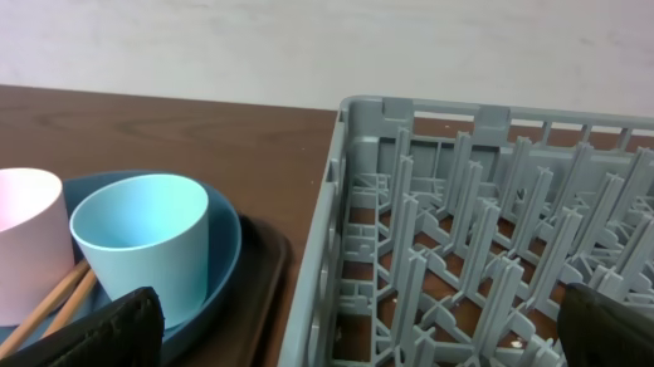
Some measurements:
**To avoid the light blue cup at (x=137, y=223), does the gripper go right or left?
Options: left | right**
right

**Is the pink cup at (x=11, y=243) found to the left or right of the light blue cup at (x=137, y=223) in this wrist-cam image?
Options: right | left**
left

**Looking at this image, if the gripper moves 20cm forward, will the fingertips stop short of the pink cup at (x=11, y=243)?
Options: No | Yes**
No

